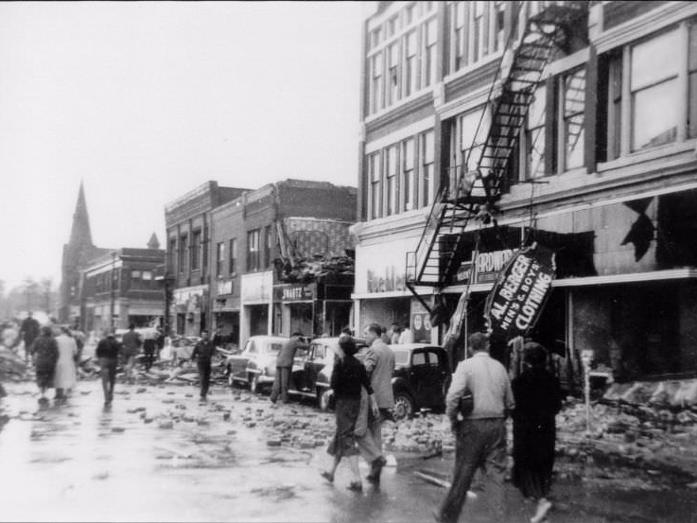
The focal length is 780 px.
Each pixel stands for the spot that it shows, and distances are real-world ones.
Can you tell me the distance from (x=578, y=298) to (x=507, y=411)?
873 cm

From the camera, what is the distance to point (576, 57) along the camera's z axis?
15593 mm

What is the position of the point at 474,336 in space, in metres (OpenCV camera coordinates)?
(1.26, 0.75, 7.78)

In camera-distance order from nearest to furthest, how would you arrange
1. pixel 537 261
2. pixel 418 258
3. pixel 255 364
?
pixel 537 261
pixel 418 258
pixel 255 364

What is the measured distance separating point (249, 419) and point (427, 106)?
8733mm

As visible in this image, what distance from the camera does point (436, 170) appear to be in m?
18.6

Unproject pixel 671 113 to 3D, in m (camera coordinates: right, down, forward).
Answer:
(5.49, -2.50, 13.23)

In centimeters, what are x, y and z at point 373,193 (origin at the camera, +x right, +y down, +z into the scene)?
(63, -175, 2005)

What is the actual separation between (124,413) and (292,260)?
580 cm

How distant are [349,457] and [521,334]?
684cm

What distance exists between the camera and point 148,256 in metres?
31.3

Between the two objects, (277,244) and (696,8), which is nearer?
(696,8)

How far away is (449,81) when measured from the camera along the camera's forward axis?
1816 cm

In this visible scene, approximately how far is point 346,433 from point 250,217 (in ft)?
43.8

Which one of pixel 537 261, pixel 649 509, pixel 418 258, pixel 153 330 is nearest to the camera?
pixel 649 509

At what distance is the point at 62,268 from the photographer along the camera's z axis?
19.8 meters

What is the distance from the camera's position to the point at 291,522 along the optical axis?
7.18 m

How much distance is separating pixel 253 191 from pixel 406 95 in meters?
4.69

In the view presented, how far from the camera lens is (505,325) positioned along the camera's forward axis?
1471cm

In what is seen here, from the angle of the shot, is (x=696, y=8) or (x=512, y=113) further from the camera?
(x=512, y=113)

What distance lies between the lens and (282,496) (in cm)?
822

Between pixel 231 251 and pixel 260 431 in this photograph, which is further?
pixel 231 251

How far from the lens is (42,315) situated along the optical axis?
34.3 meters
